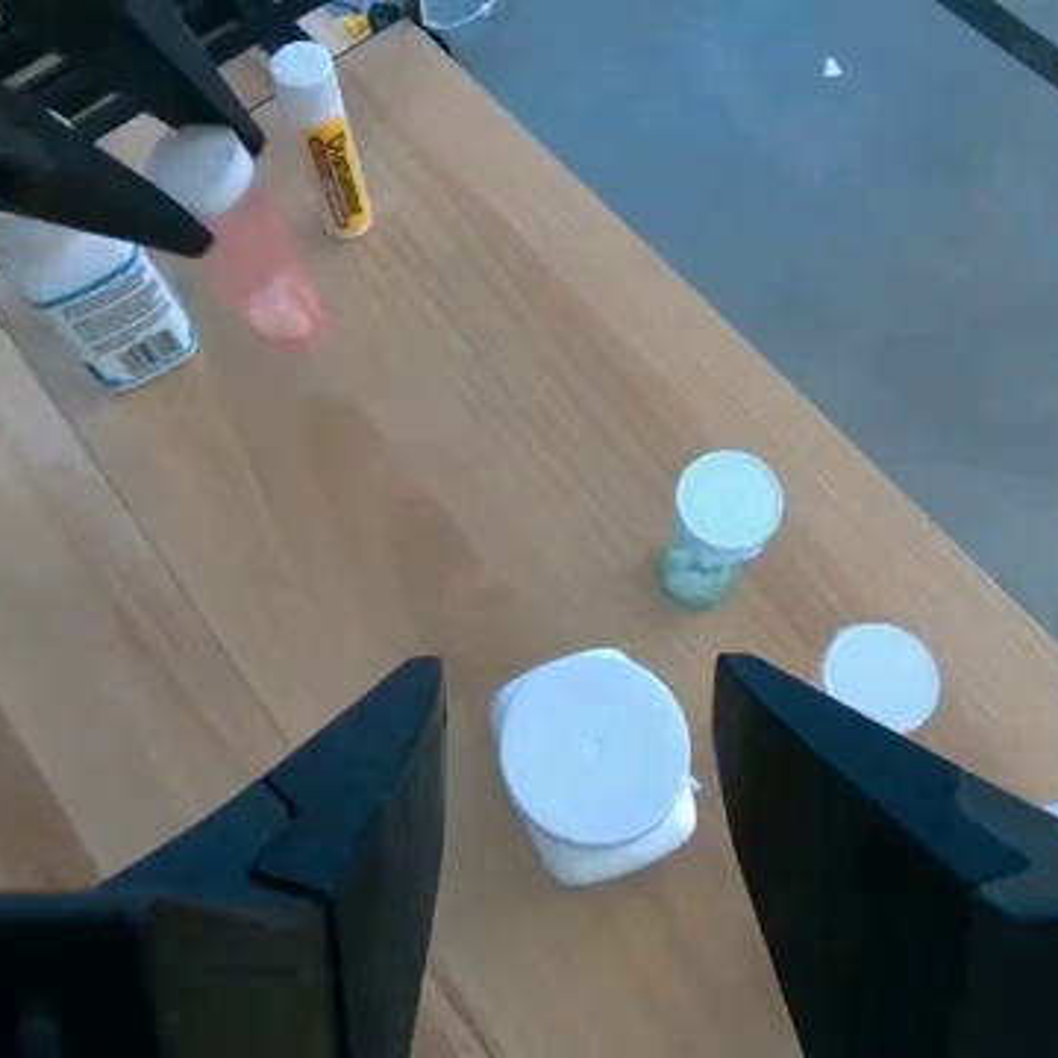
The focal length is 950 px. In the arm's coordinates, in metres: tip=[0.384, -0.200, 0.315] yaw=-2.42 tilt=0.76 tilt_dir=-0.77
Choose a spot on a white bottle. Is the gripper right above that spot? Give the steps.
White bottle: at (595, 765)
Where the gripper would land: (590, 797)
Error right in the image: about 0.001 m
Error up in the image: about 0.006 m
Image right, in the arm's axes = (cos(yaw), sin(yaw)) = (cos(-2.42), sin(-2.42)) = (-0.751, -0.661)
Image up, in the arm's axes = (-sin(yaw), cos(yaw)) = (0.661, -0.751)
Move = error right * image right + error up * image up = 0.001 * (-0.751, -0.661) + 0.006 * (0.661, -0.751) = (0.003, -0.005) m
Target = tip + move = (0.384, -0.200) + (0.003, -0.005) = (0.387, -0.205) m
Length of the move = sqrt(0.003^2 + (-0.005)^2) = 0.006 m
Lined up (within 0.02 m)? 0.006 < 0.02, so yes
